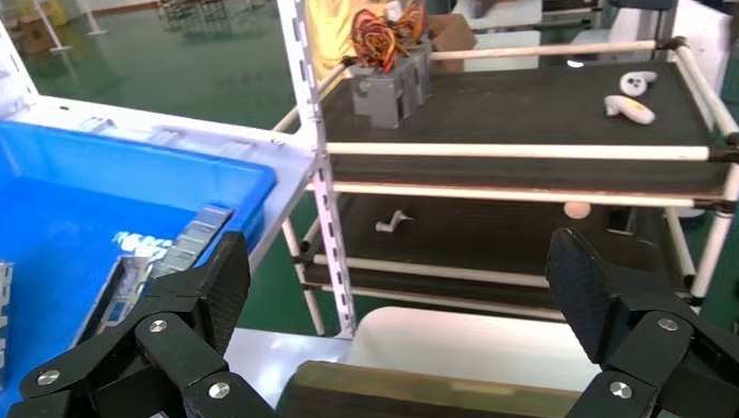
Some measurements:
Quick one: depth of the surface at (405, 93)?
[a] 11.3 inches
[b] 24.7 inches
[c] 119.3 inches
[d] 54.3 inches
[d]
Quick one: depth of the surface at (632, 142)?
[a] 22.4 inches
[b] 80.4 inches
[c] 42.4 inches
[c]
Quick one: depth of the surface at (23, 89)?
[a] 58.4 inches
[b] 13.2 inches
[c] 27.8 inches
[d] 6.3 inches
[c]
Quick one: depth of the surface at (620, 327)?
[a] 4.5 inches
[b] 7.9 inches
[a]
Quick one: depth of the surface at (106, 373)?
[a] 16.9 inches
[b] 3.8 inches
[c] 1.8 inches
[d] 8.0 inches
[b]
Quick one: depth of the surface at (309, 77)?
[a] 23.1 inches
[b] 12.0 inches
[a]
